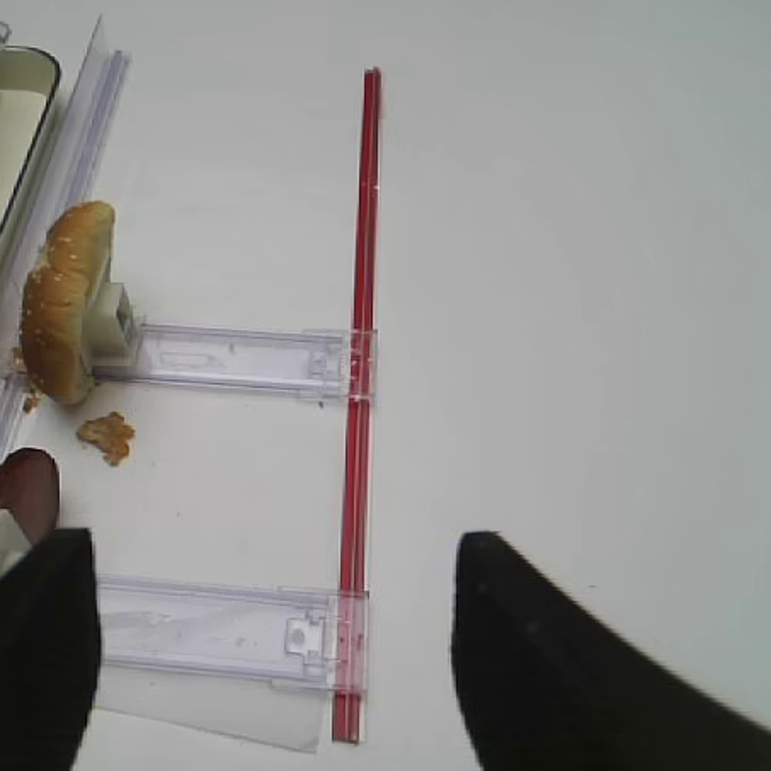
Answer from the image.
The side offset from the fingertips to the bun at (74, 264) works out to eighty millimetres left.
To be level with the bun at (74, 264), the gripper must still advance two hundred twenty-nine millimetres.
